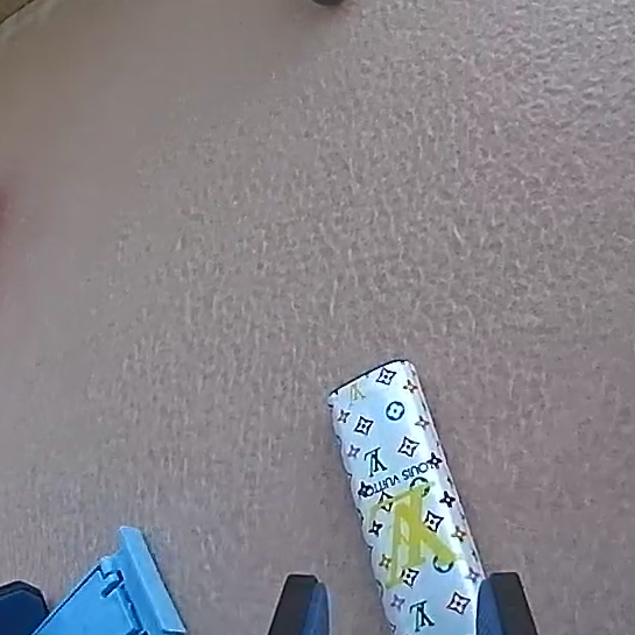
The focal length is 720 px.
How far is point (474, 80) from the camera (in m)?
0.190
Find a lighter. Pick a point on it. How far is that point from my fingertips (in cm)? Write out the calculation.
Where the fingertips would meet: pixel (406, 610), depth ≈ 12.9 cm
Lighter: pixel (409, 524), depth ≈ 15.0 cm
Forward = object depth − fingertip depth = 15.0 − 12.9 = 2.1 cm
Right of the fingertips ≈ 0.1 cm
Down from the fingertips ≈ -1.3 cm
Distance = √(forward² + right² + down²) = √(2.1² + 0.1² + (-1.3)²) = 2.5 cm
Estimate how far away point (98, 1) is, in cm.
32.6
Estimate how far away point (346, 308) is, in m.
0.187
